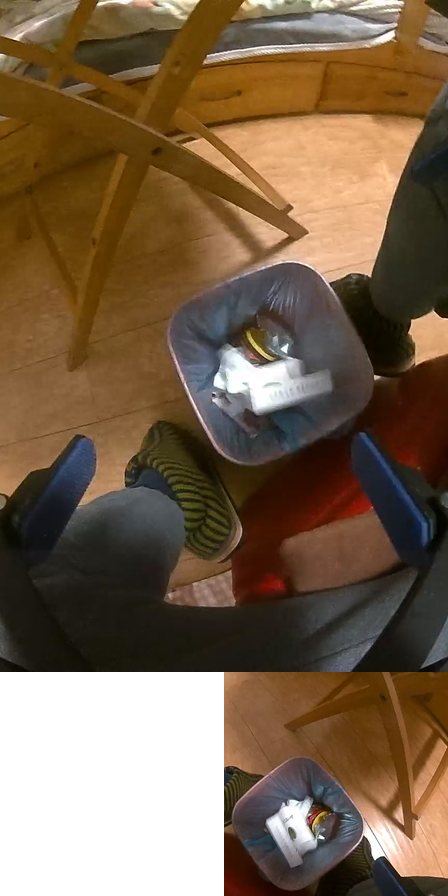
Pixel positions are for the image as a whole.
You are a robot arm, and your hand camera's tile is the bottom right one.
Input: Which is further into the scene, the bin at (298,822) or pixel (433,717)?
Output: pixel (433,717)
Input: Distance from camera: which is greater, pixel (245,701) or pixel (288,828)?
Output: pixel (245,701)
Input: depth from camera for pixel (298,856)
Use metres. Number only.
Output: 0.411
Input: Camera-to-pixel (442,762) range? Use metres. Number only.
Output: 0.653
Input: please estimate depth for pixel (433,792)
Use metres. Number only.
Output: 0.603
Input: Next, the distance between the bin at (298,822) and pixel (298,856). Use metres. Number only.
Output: 0.084
